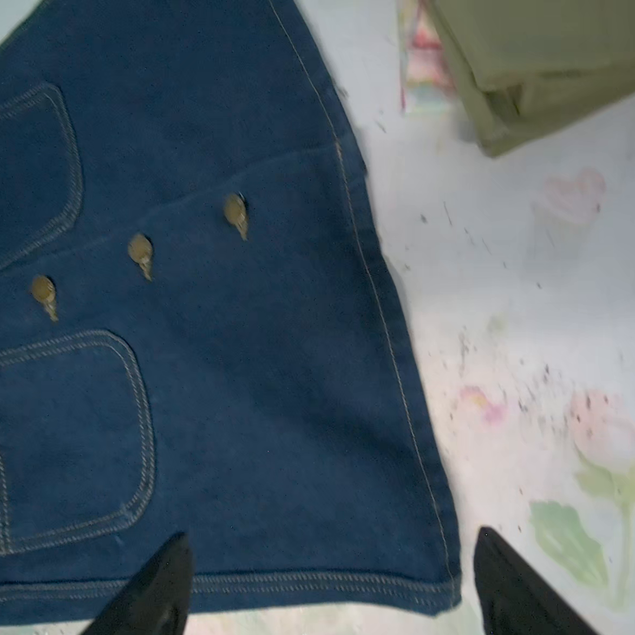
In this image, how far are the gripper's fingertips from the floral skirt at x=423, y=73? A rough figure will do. 26cm
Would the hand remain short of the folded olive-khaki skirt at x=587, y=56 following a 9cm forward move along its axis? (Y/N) Y
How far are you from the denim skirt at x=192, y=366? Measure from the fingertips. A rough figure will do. 18cm
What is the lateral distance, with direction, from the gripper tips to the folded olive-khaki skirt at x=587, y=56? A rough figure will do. Right: 14cm
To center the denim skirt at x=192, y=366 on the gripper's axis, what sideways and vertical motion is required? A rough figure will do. Left: 9cm / down: 4cm
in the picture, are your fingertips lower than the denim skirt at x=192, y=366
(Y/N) Y
